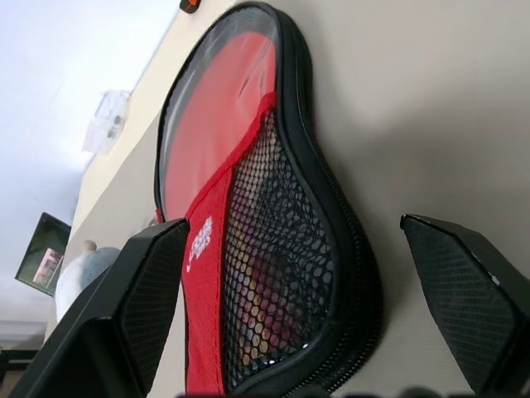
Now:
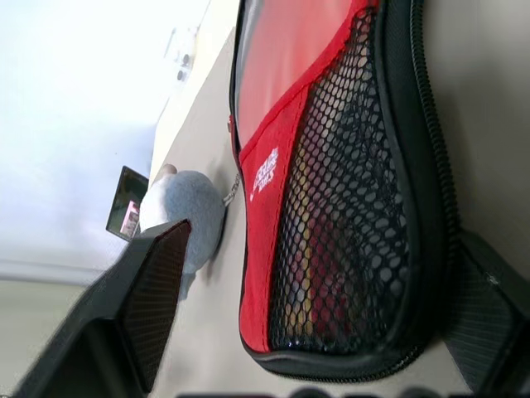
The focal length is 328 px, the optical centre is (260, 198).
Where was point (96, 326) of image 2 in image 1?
on the gripper
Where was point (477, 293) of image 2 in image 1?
on the gripper
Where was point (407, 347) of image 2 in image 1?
on the gripper
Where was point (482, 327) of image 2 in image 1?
on the gripper
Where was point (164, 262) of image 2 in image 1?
on the gripper
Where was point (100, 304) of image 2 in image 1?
on the gripper
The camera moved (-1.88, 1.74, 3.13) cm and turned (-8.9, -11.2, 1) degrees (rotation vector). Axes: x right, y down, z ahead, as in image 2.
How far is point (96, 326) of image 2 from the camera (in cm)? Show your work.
Same point in image 1: it moves with the camera, so can't triangulate
Estimated depth ≈ 5.8 cm
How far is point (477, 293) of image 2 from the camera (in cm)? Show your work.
Same point in image 1: it moves with the camera, so can't triangulate
Estimated depth ≈ 7.2 cm
